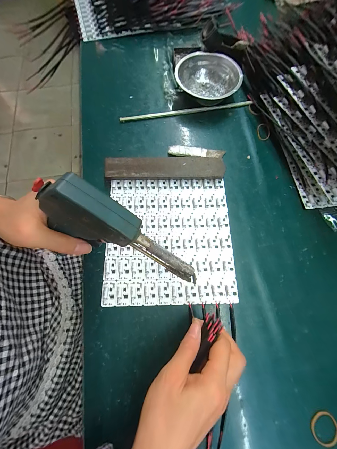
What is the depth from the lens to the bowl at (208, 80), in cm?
37.1
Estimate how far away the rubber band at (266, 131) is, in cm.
35.3
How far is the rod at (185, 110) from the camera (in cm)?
36.2
